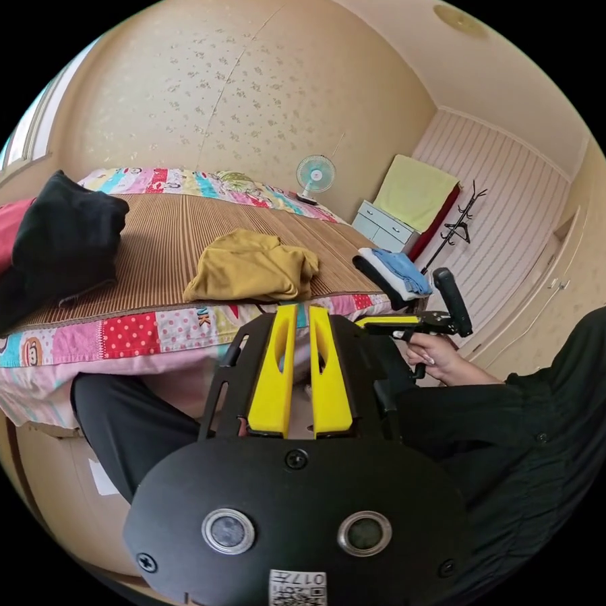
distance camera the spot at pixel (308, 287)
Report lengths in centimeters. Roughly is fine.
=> About 51 cm.
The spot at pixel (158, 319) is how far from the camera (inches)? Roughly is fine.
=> About 12 in.
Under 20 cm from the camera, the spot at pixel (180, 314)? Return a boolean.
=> False
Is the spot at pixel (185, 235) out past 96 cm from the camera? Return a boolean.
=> False
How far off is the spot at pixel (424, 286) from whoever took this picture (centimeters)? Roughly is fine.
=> About 82 cm.
